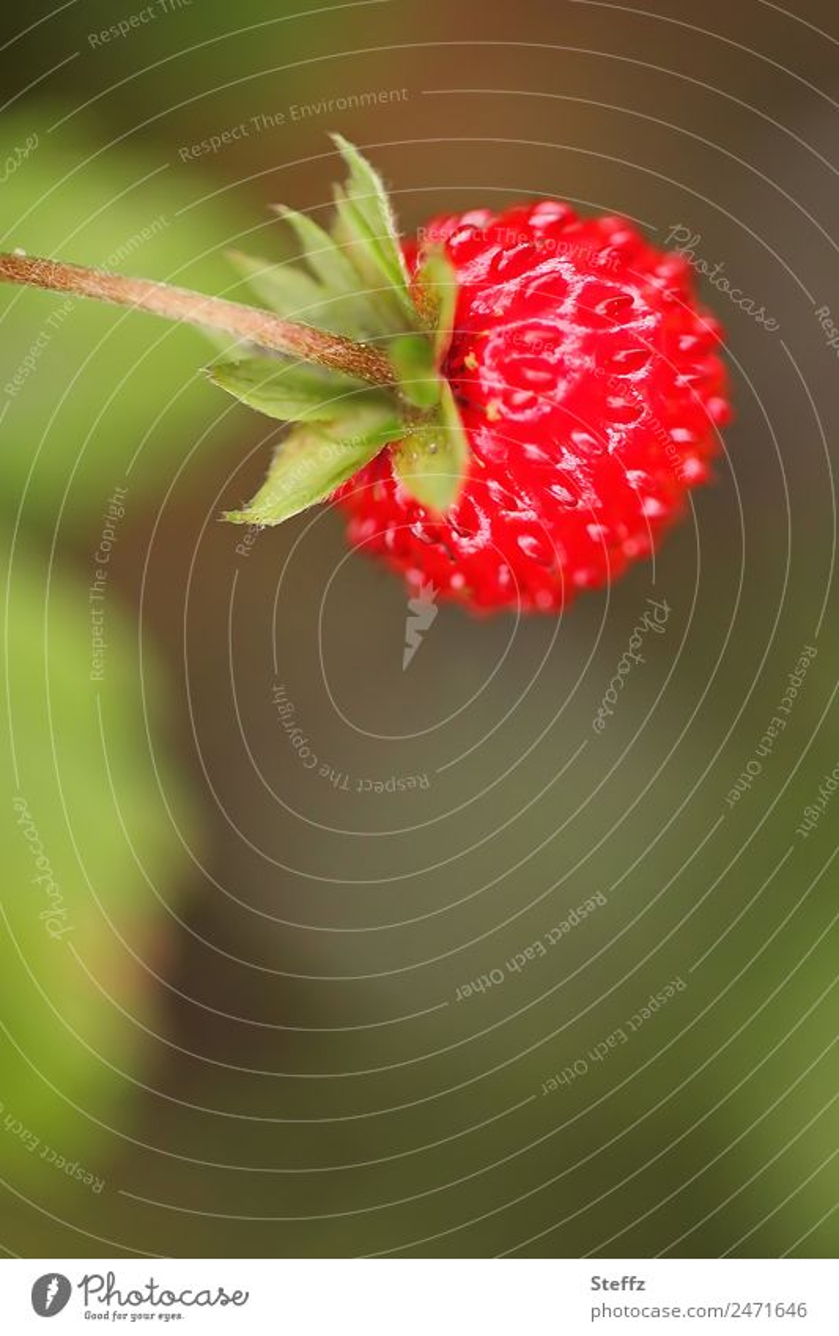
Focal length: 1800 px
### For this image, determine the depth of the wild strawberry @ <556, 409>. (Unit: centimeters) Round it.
6 cm

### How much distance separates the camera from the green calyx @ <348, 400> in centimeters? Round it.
6 cm

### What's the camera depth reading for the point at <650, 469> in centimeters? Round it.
6 cm

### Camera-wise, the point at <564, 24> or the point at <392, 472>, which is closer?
the point at <392, 472>

